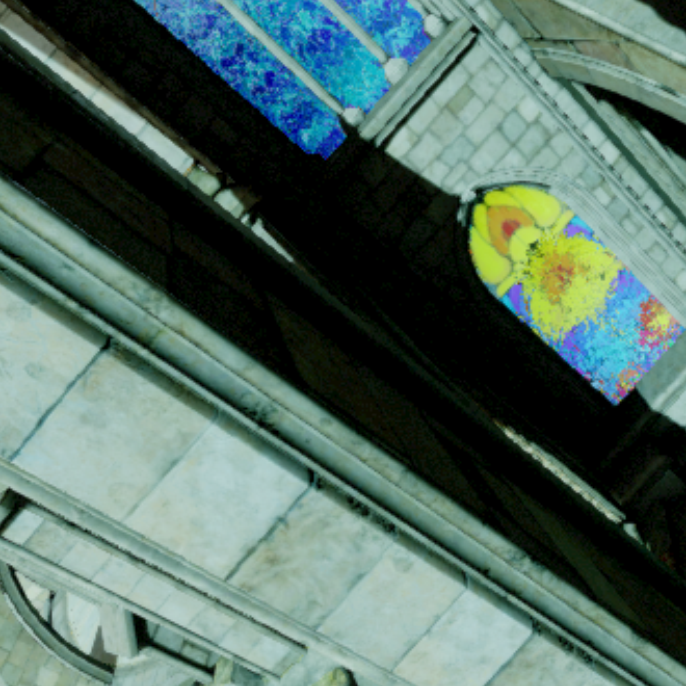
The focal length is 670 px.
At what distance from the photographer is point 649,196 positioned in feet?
29.4

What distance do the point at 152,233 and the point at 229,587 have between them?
1442 mm

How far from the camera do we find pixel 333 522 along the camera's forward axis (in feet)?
8.18

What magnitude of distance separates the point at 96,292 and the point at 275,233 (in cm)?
482

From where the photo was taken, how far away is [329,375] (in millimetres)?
3265

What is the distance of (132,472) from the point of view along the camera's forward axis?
2.19 meters

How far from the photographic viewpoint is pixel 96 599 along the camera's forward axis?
985cm

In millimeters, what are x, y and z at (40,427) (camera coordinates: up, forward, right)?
(-231, 2038, -903)

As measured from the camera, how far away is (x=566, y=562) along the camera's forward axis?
155 inches

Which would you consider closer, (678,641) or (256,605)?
(256,605)

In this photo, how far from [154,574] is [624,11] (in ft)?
26.8

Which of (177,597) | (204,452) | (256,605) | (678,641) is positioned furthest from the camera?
(177,597)

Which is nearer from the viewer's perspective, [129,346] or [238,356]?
[129,346]

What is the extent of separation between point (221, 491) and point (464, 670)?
53.8 inches

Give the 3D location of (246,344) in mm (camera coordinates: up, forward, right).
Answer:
(17, 2625, -380)

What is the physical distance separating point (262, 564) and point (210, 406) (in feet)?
2.03

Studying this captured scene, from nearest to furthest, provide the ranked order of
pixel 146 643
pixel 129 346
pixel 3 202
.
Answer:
pixel 3 202 < pixel 129 346 < pixel 146 643

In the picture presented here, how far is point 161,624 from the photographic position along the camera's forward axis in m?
9.39

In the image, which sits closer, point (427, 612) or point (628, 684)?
point (427, 612)

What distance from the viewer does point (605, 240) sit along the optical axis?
30.8 ft

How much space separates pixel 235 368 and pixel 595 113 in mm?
7277

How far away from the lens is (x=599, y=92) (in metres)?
7.73

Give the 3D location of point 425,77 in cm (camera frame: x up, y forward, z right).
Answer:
(310, 733, 96)
